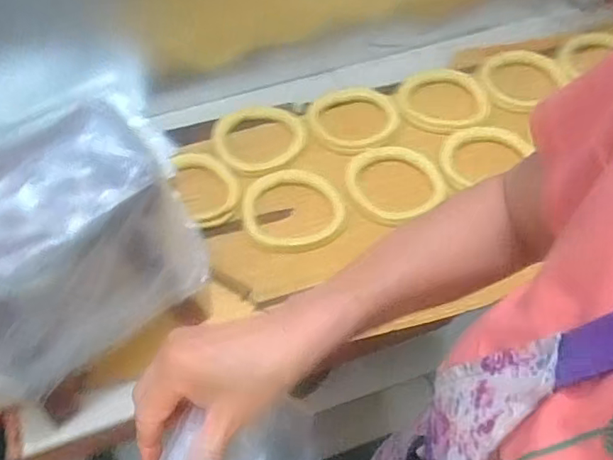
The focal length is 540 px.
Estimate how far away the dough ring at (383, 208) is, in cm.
81.5
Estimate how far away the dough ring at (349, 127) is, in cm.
87.9
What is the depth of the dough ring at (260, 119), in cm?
87.1
